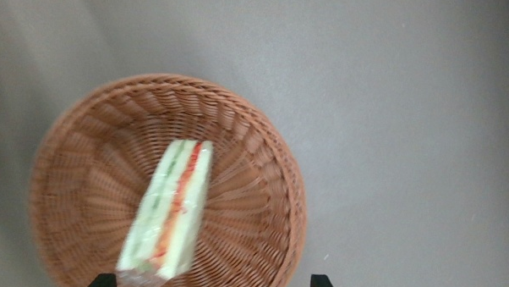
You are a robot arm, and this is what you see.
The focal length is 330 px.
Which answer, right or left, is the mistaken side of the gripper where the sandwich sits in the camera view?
right

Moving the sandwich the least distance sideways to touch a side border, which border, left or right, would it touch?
left

